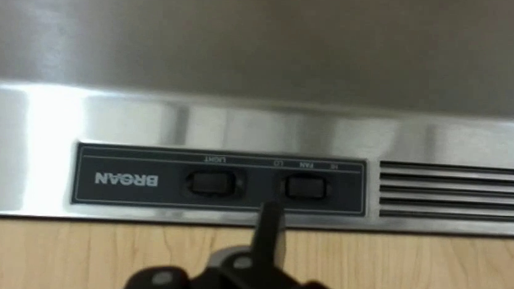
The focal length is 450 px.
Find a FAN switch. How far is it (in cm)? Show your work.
Location: (305, 186)
Opposite edges: (286, 187), (326, 187)
Apparent span = 326 - 286 = 40 px
Real span ≈ 2.0 cm
Distance from the camera = focal length * real span / apparent span = 450 * 2.0 / 40 = 22.5 cm
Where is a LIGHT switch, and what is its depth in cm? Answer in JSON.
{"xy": [212, 183], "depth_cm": 22.5}
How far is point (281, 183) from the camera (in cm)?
23.2
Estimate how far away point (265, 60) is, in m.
0.209
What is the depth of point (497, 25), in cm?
19.3
